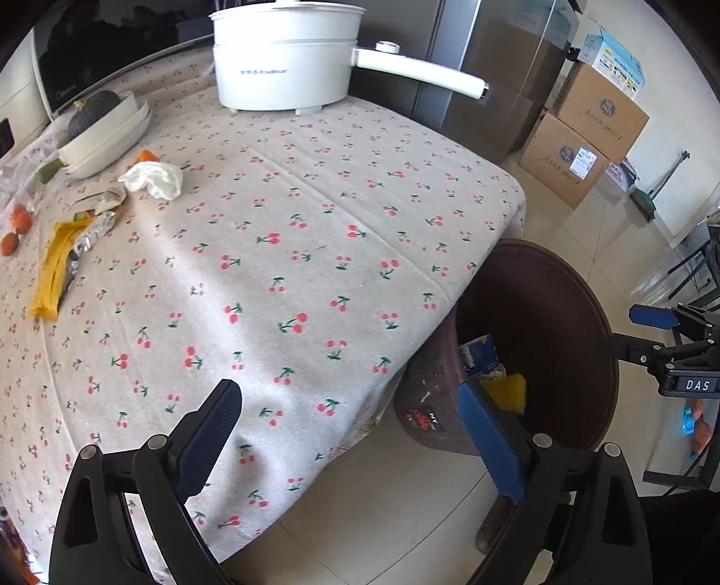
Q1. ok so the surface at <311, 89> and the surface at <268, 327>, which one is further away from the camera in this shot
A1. surface at <311, 89>

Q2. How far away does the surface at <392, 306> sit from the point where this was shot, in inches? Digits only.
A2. 7.2

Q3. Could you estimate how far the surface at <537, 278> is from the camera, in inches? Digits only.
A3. 12.9

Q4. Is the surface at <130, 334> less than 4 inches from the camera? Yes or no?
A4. no

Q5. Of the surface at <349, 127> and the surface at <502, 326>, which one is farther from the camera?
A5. surface at <502, 326>

